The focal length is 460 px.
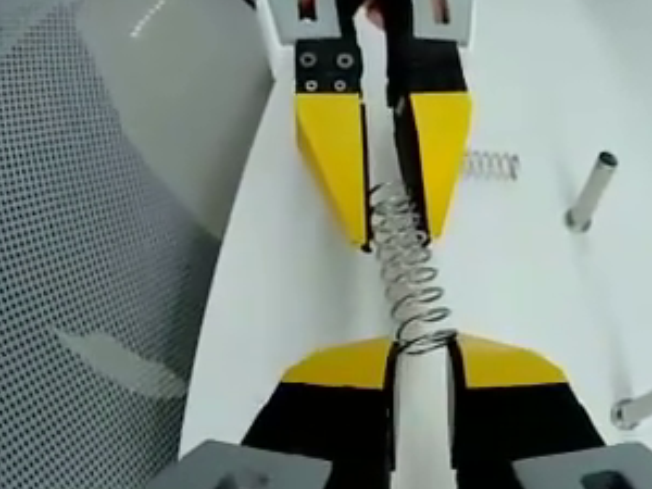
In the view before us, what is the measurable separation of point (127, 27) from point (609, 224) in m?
0.322

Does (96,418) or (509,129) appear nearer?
(96,418)

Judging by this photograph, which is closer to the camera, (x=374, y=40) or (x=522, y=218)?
(x=522, y=218)

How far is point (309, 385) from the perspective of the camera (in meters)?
0.091

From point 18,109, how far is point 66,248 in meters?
0.074

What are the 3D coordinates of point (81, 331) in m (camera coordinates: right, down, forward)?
(-0.128, 0.051, 0.215)

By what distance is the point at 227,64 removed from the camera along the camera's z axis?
323 millimetres

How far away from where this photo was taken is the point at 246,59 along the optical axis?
1.111 feet

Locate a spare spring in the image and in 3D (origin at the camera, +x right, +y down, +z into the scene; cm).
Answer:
(492, 164), at (10.5, -5.0, 27.6)

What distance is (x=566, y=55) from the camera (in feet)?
1.070

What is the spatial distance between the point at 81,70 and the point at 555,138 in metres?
0.306

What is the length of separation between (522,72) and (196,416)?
1.078ft

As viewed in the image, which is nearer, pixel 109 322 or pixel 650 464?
pixel 650 464

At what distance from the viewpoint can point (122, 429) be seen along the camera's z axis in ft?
0.725

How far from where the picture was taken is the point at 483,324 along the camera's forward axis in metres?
0.224

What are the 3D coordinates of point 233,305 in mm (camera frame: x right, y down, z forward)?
(-50, 34, 246)

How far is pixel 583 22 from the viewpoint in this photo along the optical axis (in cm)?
35.1

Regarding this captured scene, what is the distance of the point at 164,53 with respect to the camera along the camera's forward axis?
0.273 m
